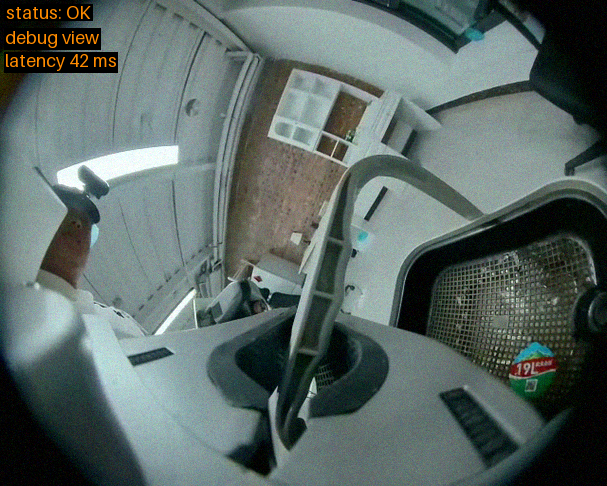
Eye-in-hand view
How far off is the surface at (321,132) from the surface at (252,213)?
1.78 meters
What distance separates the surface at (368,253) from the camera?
1.82 meters
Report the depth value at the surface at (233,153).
1.96 meters
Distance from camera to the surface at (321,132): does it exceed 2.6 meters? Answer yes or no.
No
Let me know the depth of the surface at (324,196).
2.24 meters
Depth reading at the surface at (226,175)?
2.06 meters
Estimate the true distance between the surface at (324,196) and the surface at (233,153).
1.64 meters
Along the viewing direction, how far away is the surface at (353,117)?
1.57 meters
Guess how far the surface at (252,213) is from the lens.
2.58 meters
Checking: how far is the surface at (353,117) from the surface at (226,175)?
2.12 meters
